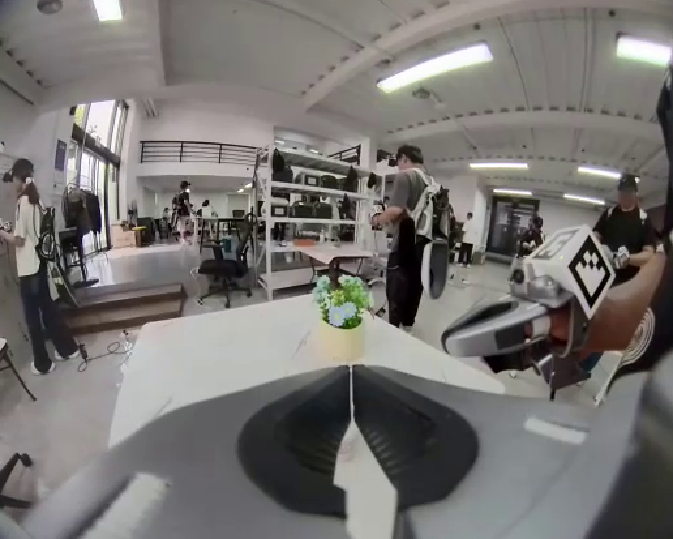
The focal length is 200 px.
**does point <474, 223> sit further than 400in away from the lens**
nope

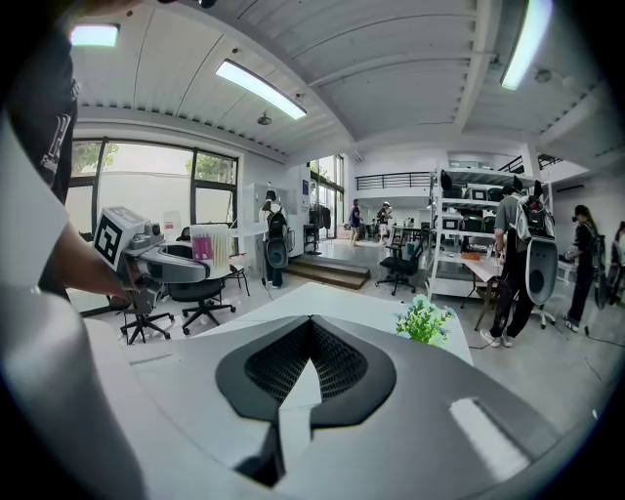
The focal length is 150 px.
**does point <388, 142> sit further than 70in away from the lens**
yep

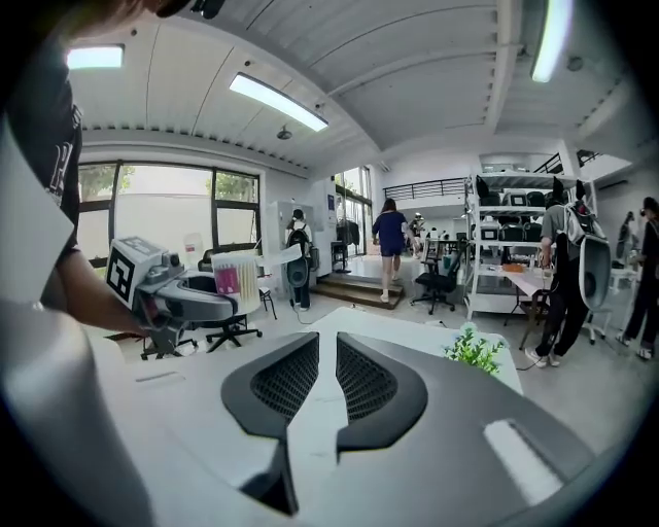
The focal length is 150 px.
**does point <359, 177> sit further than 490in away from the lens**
nope

